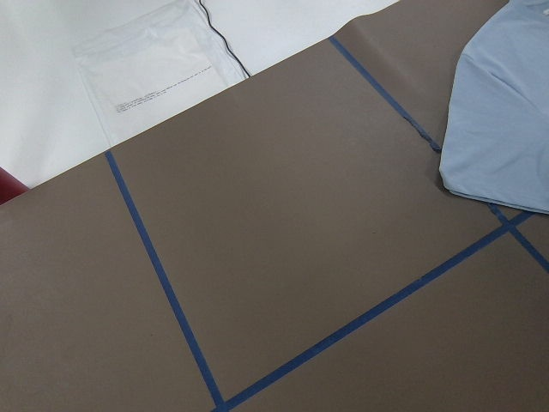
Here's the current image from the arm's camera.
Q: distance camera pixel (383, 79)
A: 24.1 in.
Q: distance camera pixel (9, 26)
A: 36.3 in.
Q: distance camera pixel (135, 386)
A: 18.0 in.
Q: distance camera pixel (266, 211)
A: 21.1 in.
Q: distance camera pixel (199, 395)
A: 17.5 in.
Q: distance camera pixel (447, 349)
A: 17.3 in.
